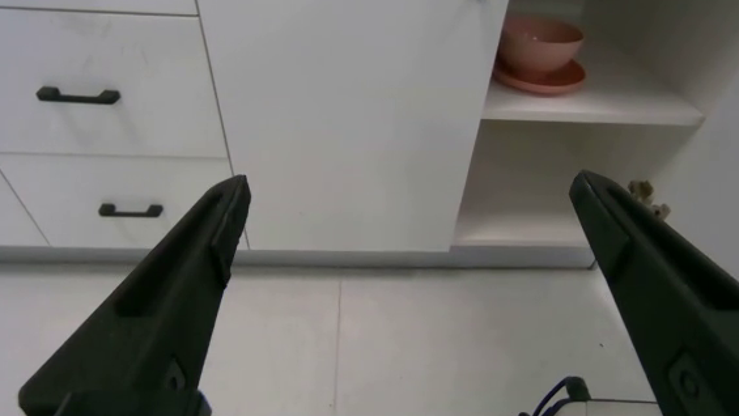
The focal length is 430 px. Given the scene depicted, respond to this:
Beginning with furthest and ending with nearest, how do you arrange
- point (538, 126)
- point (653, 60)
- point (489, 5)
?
1. point (538, 126)
2. point (653, 60)
3. point (489, 5)

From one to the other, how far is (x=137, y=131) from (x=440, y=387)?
638mm

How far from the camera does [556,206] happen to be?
911 mm

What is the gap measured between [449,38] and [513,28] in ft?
0.87

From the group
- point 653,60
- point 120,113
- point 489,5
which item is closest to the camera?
point 489,5

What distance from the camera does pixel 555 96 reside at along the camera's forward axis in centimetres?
69.8

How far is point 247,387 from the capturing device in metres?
0.73

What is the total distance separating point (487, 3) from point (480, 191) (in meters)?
0.47

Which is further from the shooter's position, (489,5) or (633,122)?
(633,122)

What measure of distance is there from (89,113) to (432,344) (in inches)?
26.48

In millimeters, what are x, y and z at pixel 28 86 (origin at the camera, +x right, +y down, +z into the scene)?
(-474, -168, 620)

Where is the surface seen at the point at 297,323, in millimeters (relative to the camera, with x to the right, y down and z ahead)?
(-134, 220, 820)

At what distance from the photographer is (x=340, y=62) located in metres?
0.58

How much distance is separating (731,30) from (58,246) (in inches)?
46.59

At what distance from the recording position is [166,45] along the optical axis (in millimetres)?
575

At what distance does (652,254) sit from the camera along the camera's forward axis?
0.09m

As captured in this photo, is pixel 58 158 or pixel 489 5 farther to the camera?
pixel 58 158

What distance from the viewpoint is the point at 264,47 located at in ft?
1.88

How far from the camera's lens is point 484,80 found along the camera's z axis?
0.59m

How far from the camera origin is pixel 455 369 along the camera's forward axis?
2.501ft

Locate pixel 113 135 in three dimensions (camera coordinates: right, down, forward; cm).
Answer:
(-38.4, -10.9, 66.4)

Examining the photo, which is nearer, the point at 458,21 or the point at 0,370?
the point at 458,21

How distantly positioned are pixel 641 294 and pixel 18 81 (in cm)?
77.8
